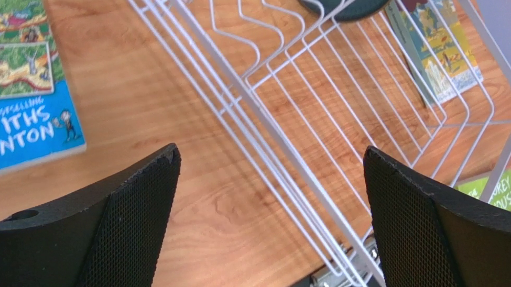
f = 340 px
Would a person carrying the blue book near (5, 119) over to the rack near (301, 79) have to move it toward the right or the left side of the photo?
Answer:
right
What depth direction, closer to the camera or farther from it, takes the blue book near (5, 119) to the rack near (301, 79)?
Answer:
farther
